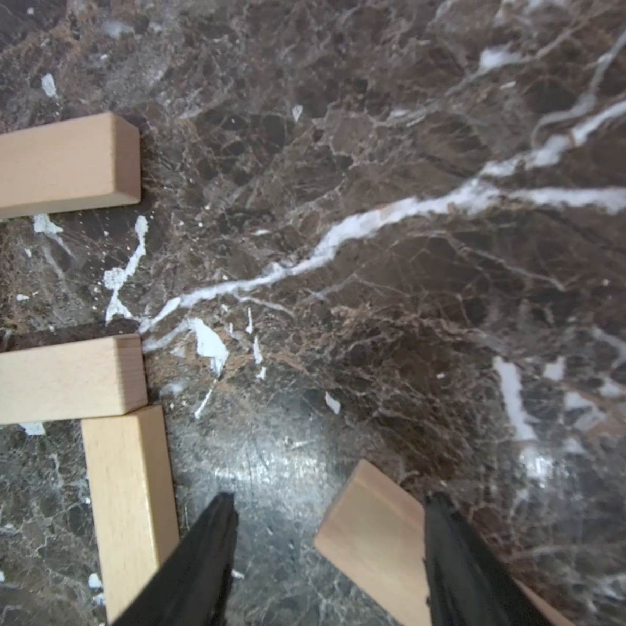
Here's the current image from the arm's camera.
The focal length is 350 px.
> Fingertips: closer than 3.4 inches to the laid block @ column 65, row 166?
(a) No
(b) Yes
(a) No
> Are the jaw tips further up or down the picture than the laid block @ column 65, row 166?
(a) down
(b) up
(a) down
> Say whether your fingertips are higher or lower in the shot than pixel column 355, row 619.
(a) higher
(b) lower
(a) higher
